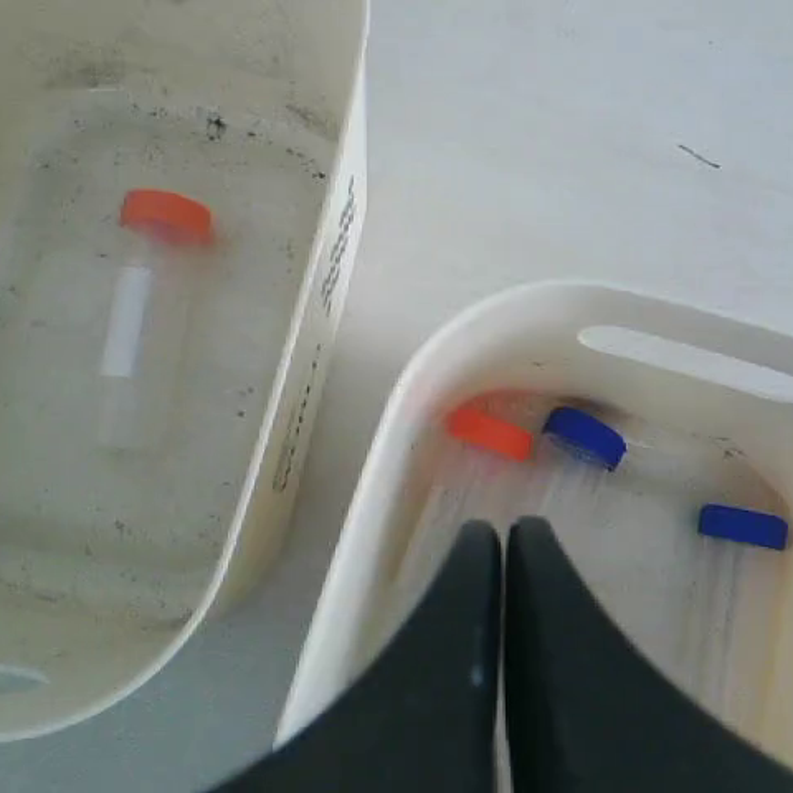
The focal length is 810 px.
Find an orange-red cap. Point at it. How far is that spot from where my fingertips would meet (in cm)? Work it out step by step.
Where the fingertips would meet: at (504, 577), depth: about 12.0 cm
Orange-red cap: at (167, 215), depth: about 36.1 cm
Ahead = object depth - fingertip depth = 36.1 - 12.0 = 24.1 cm
Right of the fingertips: about -14.9 cm
Down from the fingertips: about -9.6 cm
Total distance = sqrt(ahead^2 + right^2 + down^2) = sqrt(24.1^2 + (-14.9)^2 + (-9.6)^2) = 29.9 cm
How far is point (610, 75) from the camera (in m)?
0.403
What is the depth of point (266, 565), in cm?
30.9
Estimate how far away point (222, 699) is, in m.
0.320
